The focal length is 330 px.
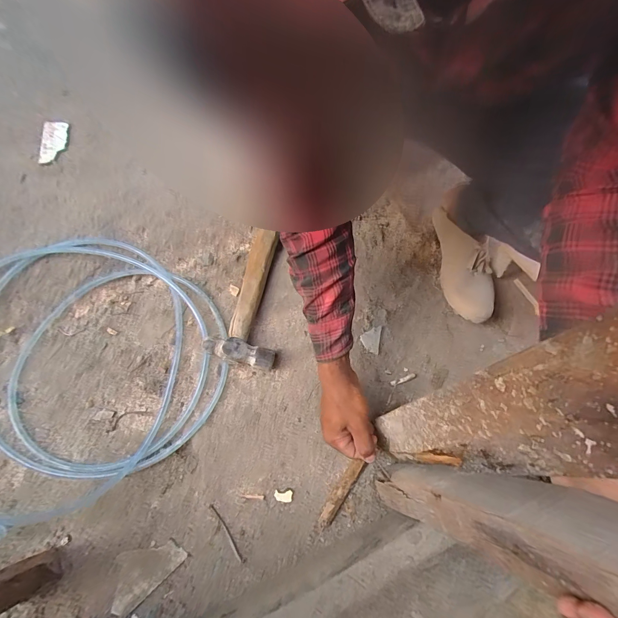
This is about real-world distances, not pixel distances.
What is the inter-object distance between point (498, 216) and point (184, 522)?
64.7cm

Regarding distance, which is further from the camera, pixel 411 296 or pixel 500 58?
pixel 411 296

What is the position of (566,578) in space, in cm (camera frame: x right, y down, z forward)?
(14.2, 14.9, 18.1)

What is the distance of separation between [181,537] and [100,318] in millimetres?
366

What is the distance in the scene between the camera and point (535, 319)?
603mm

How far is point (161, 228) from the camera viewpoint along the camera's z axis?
603 mm

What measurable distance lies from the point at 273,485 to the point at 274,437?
64 mm

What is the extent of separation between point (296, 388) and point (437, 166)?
1.945ft

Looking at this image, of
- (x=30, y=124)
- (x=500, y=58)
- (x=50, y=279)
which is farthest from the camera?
(x=30, y=124)

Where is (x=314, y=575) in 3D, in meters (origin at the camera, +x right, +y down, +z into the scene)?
(0.006, 0.311, 0.383)

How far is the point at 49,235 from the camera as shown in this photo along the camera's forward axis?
565 millimetres

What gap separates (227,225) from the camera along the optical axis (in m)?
0.631

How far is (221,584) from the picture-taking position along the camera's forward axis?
1.410 ft

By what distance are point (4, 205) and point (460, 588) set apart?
86.4cm

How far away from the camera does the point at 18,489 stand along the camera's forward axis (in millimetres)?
467

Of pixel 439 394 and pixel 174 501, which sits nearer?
pixel 439 394

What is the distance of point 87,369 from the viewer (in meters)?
0.524

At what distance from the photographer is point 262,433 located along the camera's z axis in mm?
494

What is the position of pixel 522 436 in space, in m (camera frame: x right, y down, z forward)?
(0.127, 0.076, 0.195)

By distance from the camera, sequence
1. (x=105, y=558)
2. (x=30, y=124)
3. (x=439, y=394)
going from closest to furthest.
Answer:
(x=439, y=394) → (x=105, y=558) → (x=30, y=124)

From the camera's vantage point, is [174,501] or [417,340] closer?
[174,501]

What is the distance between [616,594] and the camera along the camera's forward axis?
6.06 inches

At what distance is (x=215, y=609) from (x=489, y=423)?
1.416ft
